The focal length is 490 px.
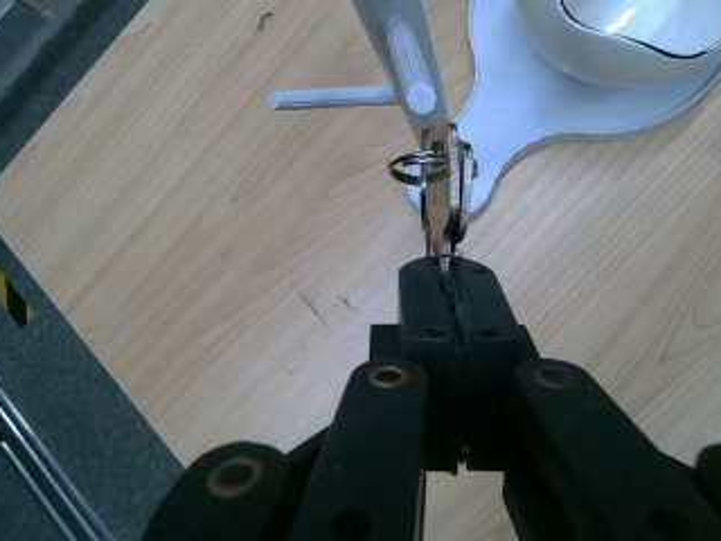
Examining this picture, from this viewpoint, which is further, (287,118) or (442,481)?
(287,118)

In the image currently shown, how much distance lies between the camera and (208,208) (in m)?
0.37

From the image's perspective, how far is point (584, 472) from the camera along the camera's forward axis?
5.2 centimetres

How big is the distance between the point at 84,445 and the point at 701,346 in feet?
3.97

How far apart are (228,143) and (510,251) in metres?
0.22

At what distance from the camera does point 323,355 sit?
336 mm

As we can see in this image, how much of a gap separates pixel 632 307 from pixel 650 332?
1.8cm

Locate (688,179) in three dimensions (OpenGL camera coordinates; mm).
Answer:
(203, 56, -287)

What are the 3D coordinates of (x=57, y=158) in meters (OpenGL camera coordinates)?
(-0.250, 0.092, -0.416)

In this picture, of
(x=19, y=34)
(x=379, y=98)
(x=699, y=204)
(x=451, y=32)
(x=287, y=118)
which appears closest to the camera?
(x=379, y=98)

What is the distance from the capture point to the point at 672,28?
28.8cm

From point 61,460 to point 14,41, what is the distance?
102.9 centimetres

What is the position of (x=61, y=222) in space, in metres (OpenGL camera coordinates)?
(-0.241, 0.039, -0.407)

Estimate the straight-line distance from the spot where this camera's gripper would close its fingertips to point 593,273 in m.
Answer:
0.23

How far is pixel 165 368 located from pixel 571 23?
34.1cm

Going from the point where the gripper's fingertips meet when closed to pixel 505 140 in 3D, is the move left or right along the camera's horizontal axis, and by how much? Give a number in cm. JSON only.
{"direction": "right", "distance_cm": 7.6}

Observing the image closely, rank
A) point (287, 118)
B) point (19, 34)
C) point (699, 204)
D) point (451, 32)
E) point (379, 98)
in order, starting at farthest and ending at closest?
point (19, 34) > point (287, 118) > point (451, 32) > point (699, 204) > point (379, 98)

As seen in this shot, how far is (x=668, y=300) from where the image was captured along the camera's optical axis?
28.3cm

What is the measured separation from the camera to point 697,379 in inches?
10.77

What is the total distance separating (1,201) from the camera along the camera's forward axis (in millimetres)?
426

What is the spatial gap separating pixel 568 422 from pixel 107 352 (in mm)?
393

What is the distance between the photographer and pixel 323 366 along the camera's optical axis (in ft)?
1.10

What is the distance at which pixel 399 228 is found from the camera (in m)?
0.33

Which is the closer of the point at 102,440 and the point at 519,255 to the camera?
the point at 519,255

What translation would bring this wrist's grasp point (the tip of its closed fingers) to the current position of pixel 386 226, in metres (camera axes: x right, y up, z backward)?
(0.001, 0.037, -0.223)

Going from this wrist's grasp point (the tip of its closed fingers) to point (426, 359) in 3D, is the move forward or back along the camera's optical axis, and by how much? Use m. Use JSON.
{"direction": "back", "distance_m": 0.033}
